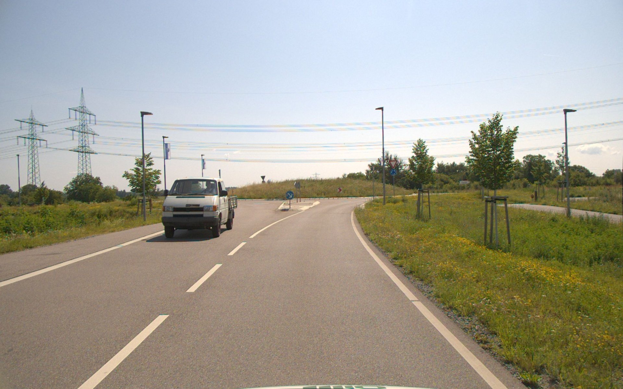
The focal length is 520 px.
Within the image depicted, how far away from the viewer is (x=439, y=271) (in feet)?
27.3

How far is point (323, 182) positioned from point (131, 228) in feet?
144

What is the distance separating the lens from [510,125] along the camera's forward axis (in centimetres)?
1559

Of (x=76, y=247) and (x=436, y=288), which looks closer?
(x=436, y=288)

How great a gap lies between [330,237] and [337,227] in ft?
13.1

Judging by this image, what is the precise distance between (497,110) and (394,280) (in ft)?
30.4

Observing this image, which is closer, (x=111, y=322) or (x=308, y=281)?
(x=111, y=322)

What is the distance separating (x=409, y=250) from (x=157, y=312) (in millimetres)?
6524

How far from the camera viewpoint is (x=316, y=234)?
701 inches

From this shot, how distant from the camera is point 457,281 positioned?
7736mm

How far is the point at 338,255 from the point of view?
1215cm

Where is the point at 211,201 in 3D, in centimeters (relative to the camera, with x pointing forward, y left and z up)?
(1740, 350, -32)

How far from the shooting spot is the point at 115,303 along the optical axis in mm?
7174

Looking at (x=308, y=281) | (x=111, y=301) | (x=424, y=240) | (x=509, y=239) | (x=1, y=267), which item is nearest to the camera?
(x=111, y=301)

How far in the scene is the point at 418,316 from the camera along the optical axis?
6.45 m

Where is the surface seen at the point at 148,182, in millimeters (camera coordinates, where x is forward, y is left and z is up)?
(30431, 9778, 457)

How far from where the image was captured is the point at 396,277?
9.21 meters

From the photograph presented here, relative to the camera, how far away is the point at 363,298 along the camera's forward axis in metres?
7.35

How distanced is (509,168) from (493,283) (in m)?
9.48

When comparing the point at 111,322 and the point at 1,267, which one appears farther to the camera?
the point at 1,267

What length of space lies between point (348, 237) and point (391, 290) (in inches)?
345

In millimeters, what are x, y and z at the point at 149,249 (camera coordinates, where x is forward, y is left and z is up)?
(13775, 4399, -1468)

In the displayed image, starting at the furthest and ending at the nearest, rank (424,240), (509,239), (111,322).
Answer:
(509,239) → (424,240) → (111,322)
